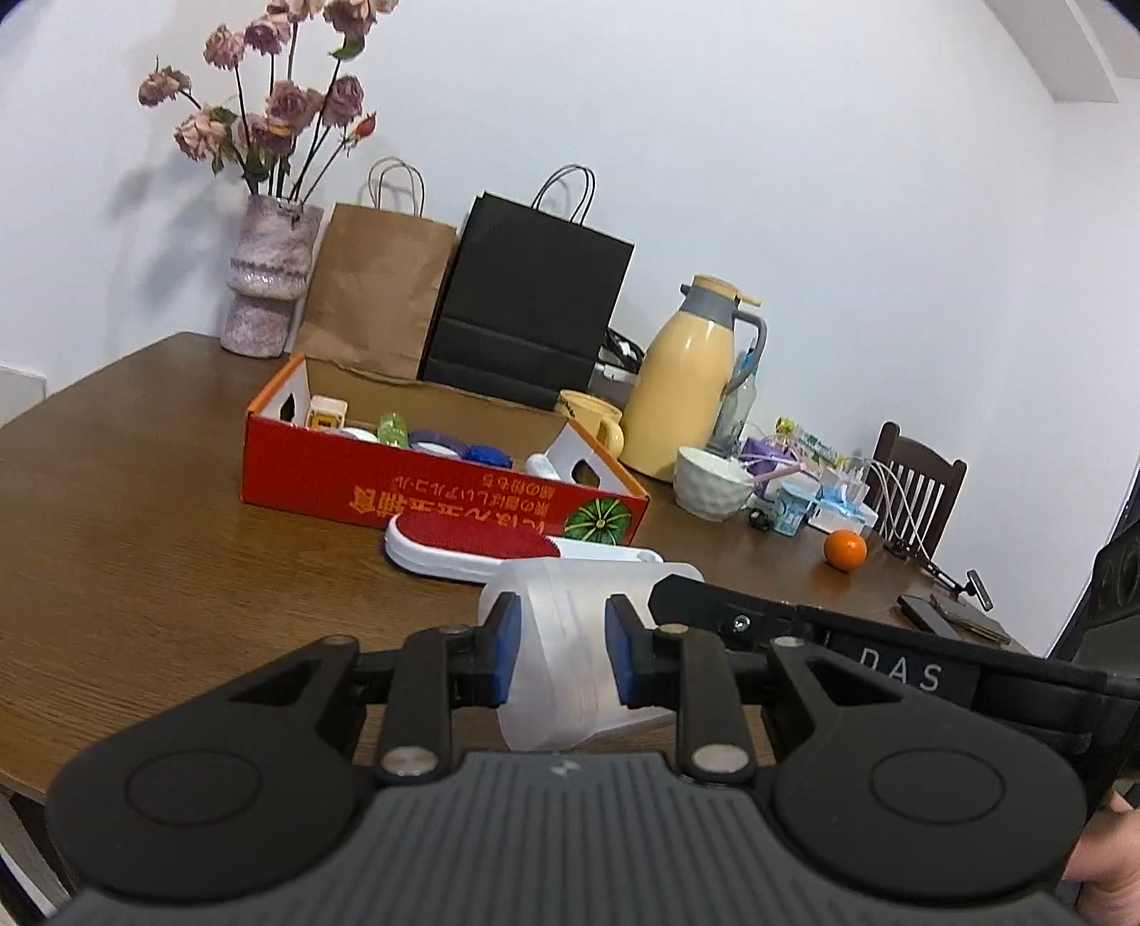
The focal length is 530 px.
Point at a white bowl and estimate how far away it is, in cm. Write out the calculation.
Pixel: (713, 485)
Endpoints: (674, 475), (747, 499)
Span in pixels = sqrt((747 - 674)^2 + (499 - 475)^2) = 77 px
Physical span: about 10.3 cm
Distance from the camera = focal length * physical span / span in pixels = 530 * 10.3 / 77 = 70.9 cm
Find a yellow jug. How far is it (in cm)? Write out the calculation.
Pixel: (688, 378)
Endpoints: (642, 361), (723, 394)
Span in pixels = sqrt((723 - 642)^2 + (394 - 361)^2) = 87 px
Physical span: about 13.1 cm
Distance from the camera = focal length * physical span / span in pixels = 530 * 13.1 / 87 = 79.8 cm
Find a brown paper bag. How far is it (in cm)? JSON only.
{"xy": [378, 285], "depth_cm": 74.0}
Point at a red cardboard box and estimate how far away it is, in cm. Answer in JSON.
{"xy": [442, 492], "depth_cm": 39.0}
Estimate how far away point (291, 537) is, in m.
0.337
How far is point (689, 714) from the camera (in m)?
0.071
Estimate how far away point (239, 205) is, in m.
0.675
